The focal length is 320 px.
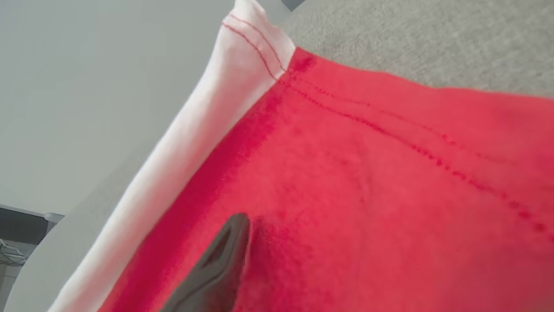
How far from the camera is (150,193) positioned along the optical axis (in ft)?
0.46

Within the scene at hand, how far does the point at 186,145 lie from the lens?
0.14 m

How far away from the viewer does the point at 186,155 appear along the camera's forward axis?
0.14 meters

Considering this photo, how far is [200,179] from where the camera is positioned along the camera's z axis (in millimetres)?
142

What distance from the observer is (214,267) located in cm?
8.2

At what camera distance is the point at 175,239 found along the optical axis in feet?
0.45

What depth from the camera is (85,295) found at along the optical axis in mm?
137
